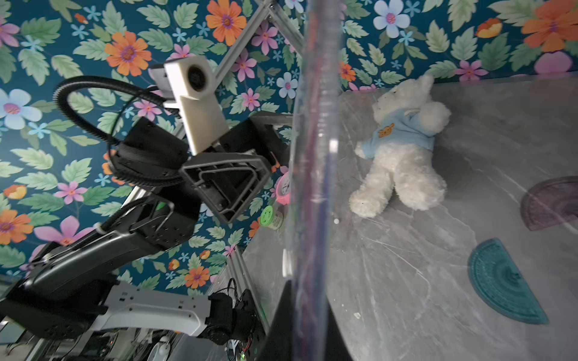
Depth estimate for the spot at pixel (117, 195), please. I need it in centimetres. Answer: 62.0 centimetres
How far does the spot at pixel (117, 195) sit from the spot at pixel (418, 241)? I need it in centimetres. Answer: 81.7 centimetres
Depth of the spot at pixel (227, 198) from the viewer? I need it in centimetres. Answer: 18.8 centimetres
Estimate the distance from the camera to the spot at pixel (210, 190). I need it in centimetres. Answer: 18.5 centimetres
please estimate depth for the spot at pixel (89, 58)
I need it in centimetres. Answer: 51.4 centimetres
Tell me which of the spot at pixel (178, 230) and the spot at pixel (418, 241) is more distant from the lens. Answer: the spot at pixel (418, 241)
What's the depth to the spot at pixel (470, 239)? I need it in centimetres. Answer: 32.3 centimetres
